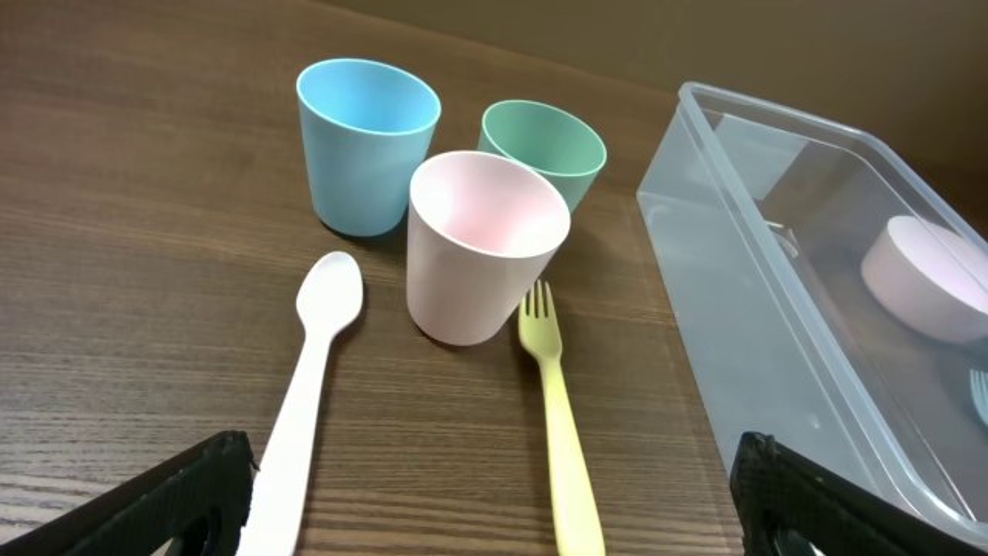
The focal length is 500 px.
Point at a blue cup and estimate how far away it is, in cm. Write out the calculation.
Pixel: (368, 105)
Edge pixels: (324, 223), (380, 63)
Size in pixels = sqrt((380 - 324)^2 + (223 - 63)^2) = 170 px
True size: about 10.0 cm
Distance = focal length * true size / size in pixels = 500 * 10.0 / 170 = 29.4 cm
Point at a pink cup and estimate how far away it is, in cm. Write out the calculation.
Pixel: (488, 213)
Edge pixels: (488, 155), (488, 337)
Size in pixels = 337 - 155 = 182 px
True size: about 9.5 cm
Distance = focal length * true size / size in pixels = 500 * 9.5 / 182 = 26.1 cm
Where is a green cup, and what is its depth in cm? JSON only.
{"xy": [533, 133], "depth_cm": 32.1}
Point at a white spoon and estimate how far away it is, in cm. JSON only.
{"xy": [331, 294], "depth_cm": 26.5}
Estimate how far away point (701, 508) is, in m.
0.248
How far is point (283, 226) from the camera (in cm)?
29.9
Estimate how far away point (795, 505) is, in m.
0.076
